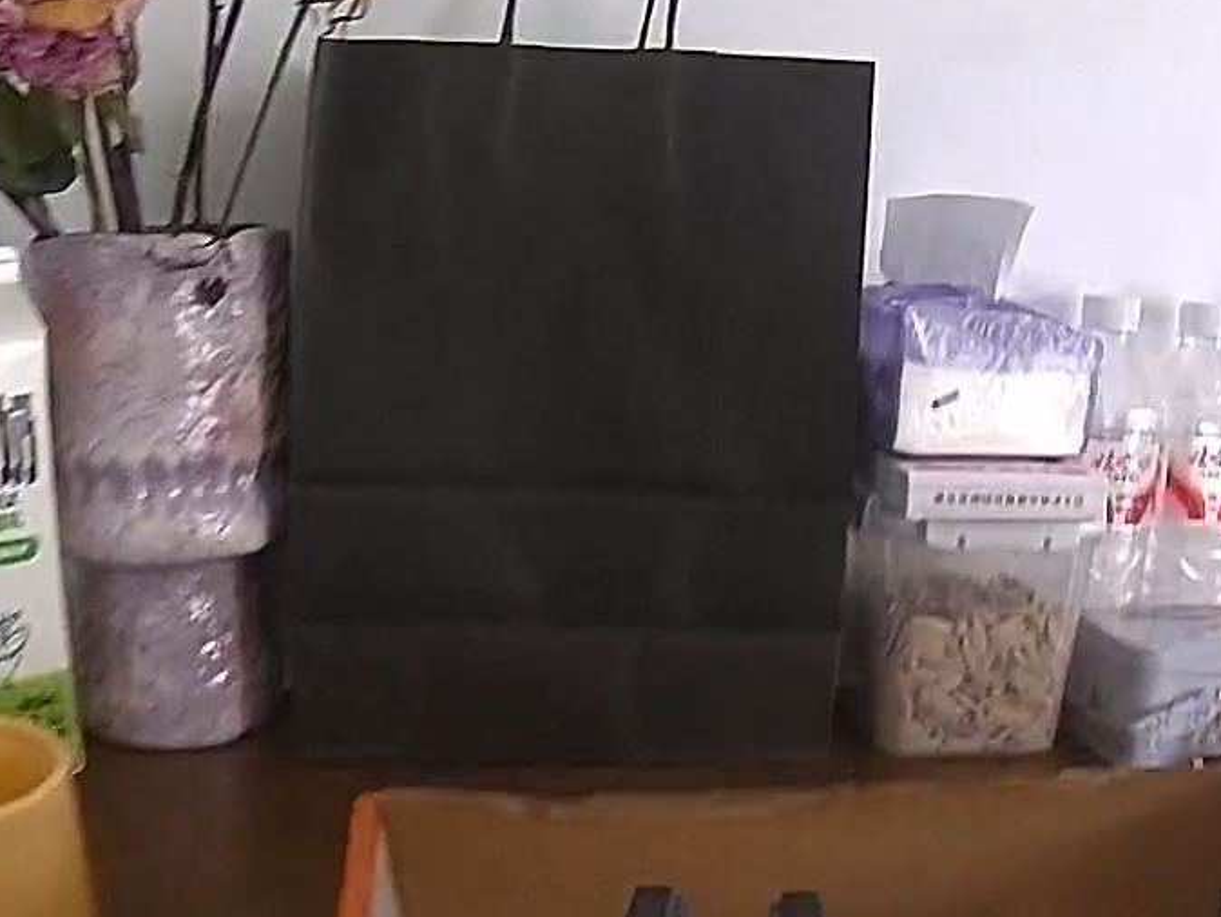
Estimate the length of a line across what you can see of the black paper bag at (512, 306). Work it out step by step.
Physical size ≈ 24.8 cm
Edges: (294, 296), (855, 323)
Apparent size = √((855 − 294)² + (323 − 296)²) = 562 px
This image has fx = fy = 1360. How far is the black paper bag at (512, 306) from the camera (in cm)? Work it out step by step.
Depth = focal length × physical size ÷ apparent size = 1360 × 24.8 ÷ 562 = 60.0 cm
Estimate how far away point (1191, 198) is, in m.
0.723
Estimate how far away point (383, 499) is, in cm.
59.0
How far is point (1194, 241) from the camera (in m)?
0.730
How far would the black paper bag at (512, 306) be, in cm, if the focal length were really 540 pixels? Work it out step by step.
Depth = focal length × physical size ÷ apparent size = 540 × 24.8 ÷ 562 = 23.8 cm
